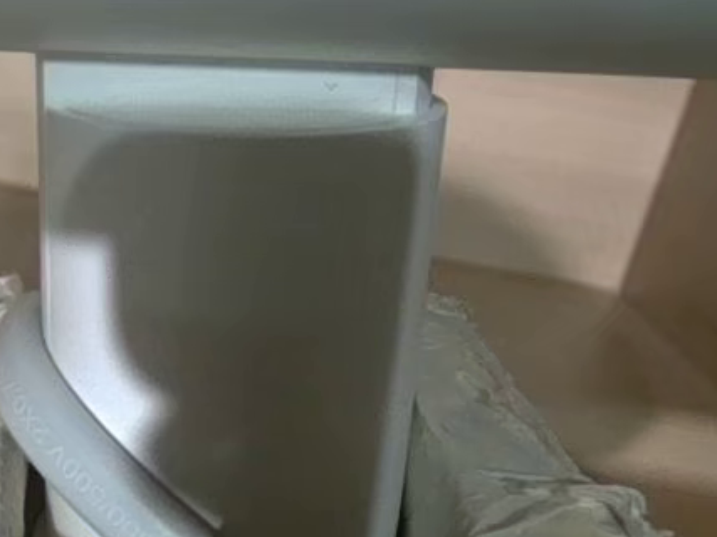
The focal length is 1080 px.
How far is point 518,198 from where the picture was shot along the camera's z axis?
411 mm

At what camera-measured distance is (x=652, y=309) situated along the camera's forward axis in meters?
0.40

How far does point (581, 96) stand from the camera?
0.40 meters

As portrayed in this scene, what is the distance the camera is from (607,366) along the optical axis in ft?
1.22

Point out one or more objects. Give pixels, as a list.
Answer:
- whitish cord (73, 442)

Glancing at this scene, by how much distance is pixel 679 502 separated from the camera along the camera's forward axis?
12.51 inches
